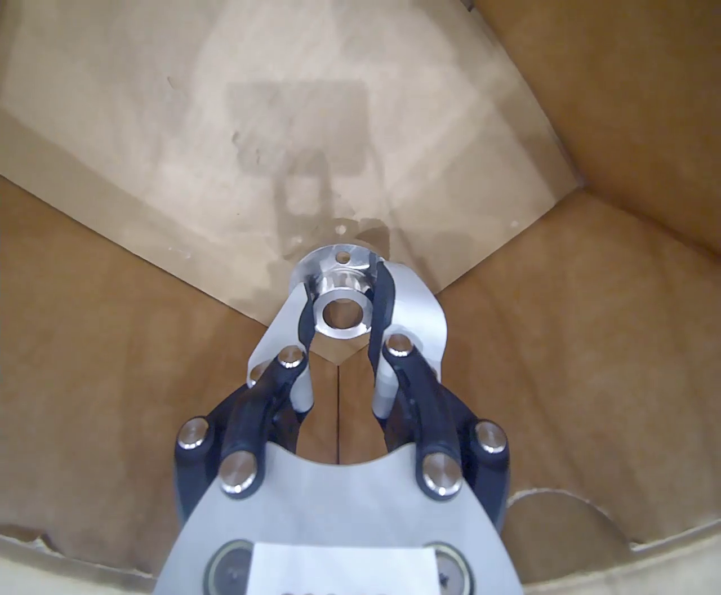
Query: Need depth of the small silver flanged metal hub at (332, 262) from the camera. Answer in centimetres. Return JSON.
Result: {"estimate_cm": 12.7}
Query: what depth is the point at (135, 403) at
Answer in centimetres. Return JSON.
Result: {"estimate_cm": 12.8}
Query: Please tell me the depth of the point at (84, 405) as seen from the camera. Answer in centimetres. Return JSON.
Result: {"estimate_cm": 11.3}
Query: Tell me if the point at (403, 398) is beyond 20 cm from the camera. Return JSON.
Result: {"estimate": false}
Query: Can you estimate how far the small silver flanged metal hub at (332, 262) is from the point at (84, 405) (centimetres)? Return JSON.
Result: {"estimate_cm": 12.9}
